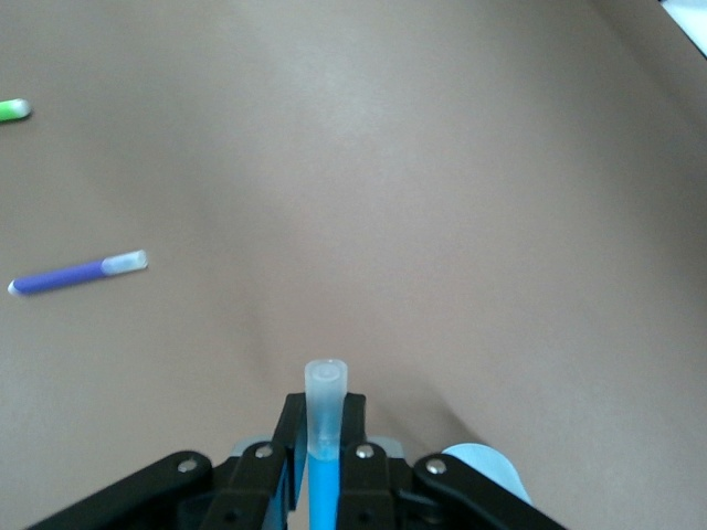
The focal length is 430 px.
**From where the camera sits, does the blue marker near (325, 475) lie nearer than the spot at pixel (643, 279)?
A. Yes B. No**
A

**the depth at the purple pen near (77, 273)?
A. 0.205 meters B. 1.368 meters C. 0.726 meters D. 0.385 meters**
D

**The spot at pixel (285, 162) is how far from the camera?
A. 0.236 meters B. 0.377 meters**
B

**the camera and the spot at pixel (112, 186) more than 0.2 meters apart?
A. No B. Yes**
B

**Work out which of the spot at pixel (280, 27) and the spot at pixel (439, 469) is closer to the camera.
A. the spot at pixel (439, 469) B. the spot at pixel (280, 27)**
A

**The spot at pixel (496, 324) closer than 0.2 meters to the lens?
A. No B. Yes**
A

